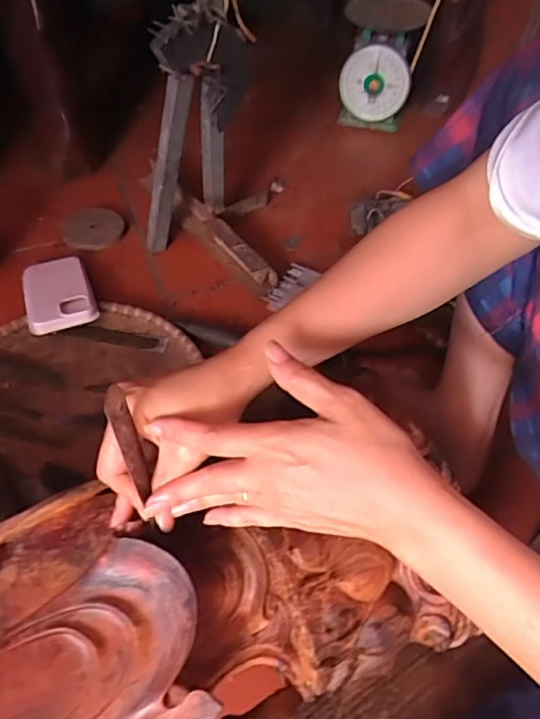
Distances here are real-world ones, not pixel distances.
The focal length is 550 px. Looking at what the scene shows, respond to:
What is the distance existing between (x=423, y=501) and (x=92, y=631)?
0.731 feet

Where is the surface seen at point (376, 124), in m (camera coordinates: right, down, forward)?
(0.208, -0.460, 1.082)

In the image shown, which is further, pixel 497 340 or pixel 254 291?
pixel 254 291

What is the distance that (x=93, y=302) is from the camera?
0.759 meters

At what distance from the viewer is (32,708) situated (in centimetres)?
32.4

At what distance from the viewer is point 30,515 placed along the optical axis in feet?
1.300

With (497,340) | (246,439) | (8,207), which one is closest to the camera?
(246,439)

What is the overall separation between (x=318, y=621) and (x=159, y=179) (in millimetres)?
636

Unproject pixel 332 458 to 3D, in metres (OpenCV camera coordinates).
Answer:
(0.034, 0.054, 0.298)

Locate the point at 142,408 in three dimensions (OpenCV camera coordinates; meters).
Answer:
(-0.078, 0.030, 0.341)

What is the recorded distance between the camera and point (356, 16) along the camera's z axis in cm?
101.8

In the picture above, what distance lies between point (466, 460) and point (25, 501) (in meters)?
0.473

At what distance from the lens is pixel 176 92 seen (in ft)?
2.215

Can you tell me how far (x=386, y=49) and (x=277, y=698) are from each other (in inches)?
40.92

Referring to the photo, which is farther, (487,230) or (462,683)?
(462,683)

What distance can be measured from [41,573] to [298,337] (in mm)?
236

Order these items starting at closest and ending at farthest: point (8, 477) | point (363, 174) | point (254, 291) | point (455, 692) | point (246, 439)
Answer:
point (246, 439)
point (455, 692)
point (8, 477)
point (254, 291)
point (363, 174)

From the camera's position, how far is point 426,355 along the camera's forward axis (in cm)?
71.9

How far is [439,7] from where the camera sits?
94.8 cm

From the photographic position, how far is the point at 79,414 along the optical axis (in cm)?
68.4

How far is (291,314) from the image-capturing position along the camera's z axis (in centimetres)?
37.6

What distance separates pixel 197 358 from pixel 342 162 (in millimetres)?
560
